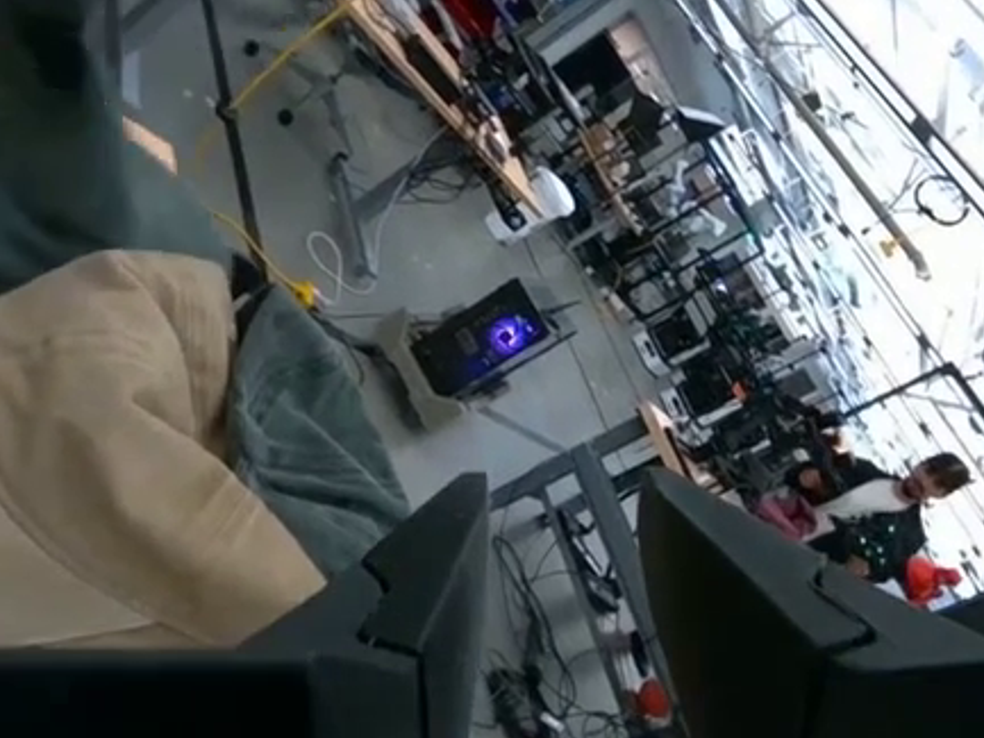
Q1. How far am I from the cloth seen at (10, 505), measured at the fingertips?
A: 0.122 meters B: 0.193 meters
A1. B

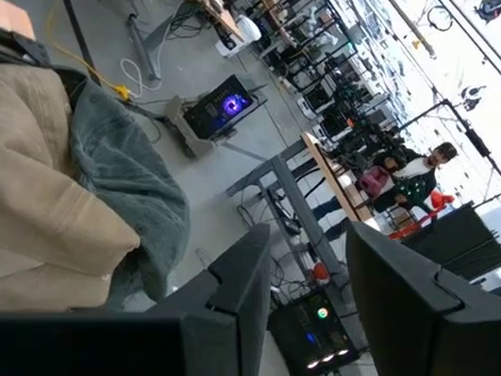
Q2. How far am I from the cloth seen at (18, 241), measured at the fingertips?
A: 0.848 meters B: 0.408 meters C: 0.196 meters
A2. C

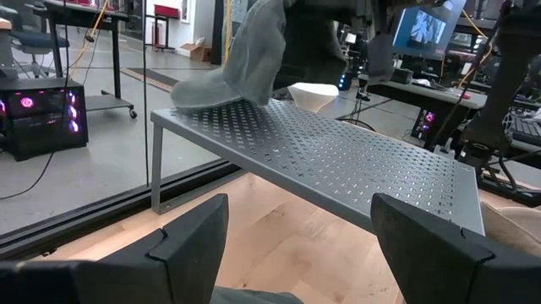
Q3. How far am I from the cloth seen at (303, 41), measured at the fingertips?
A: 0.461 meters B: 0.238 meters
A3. B

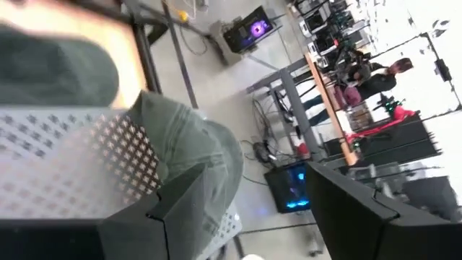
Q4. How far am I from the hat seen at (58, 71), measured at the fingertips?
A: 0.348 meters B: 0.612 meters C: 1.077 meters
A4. A

